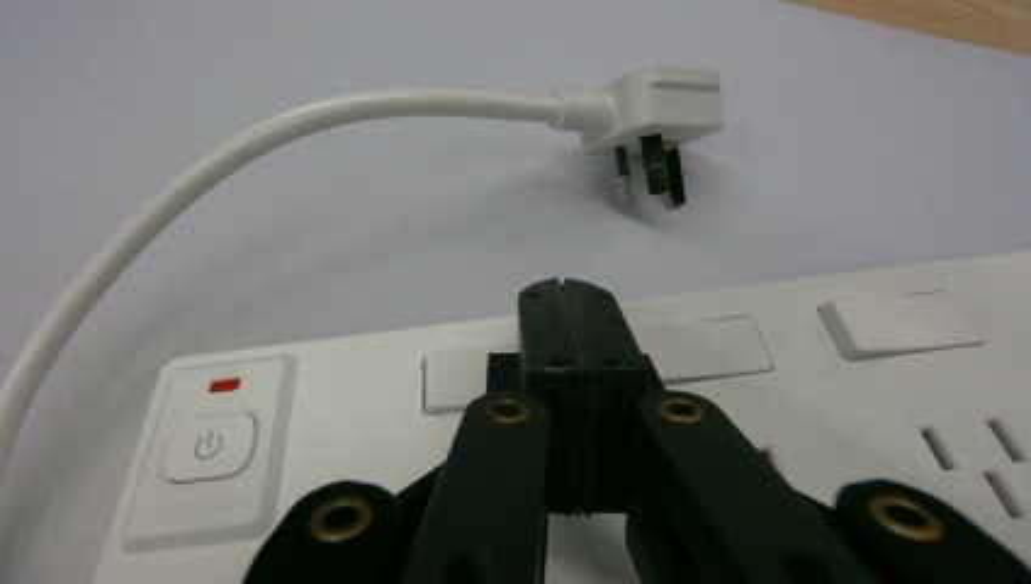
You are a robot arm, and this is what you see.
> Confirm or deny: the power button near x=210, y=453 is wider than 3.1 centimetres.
nope
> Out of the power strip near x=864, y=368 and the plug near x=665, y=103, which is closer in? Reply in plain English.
The power strip, it seems.
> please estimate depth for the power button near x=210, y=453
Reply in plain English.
Looks like 10.5 centimetres.
